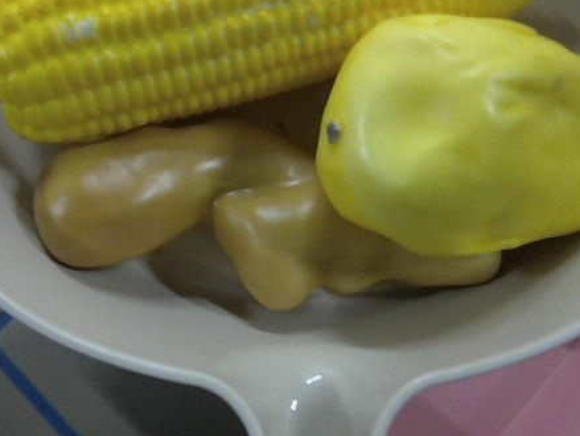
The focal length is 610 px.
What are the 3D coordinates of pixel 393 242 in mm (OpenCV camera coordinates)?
(26, 6, 158)

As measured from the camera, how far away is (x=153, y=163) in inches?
6.30

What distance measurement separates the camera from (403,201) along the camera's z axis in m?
0.137

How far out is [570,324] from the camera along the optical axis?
134 mm

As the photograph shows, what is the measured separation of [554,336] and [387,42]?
7.4 cm

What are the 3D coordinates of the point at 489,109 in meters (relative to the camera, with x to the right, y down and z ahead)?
(0.043, -0.023, 0.134)

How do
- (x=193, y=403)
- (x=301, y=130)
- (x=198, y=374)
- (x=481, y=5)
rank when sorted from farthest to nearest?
(x=193, y=403) > (x=301, y=130) > (x=481, y=5) > (x=198, y=374)

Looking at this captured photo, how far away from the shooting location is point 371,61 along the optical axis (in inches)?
5.60

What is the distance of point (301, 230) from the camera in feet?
0.519

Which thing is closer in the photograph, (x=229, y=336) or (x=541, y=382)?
(x=229, y=336)

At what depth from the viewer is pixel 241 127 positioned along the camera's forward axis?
168 mm

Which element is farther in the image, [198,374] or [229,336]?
[229,336]

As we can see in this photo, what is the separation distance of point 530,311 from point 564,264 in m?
0.018

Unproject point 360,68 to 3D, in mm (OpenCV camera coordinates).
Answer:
(16, -34, 143)

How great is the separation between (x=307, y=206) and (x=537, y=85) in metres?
0.060

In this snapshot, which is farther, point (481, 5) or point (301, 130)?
point (301, 130)

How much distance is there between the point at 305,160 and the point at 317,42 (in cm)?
3.0

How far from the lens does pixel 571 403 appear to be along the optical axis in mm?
417

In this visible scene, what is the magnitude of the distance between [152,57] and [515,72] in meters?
0.084

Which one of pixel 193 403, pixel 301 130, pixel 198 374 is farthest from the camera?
pixel 193 403

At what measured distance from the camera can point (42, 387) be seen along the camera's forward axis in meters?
0.431

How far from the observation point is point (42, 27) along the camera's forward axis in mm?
146

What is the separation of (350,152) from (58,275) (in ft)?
0.265
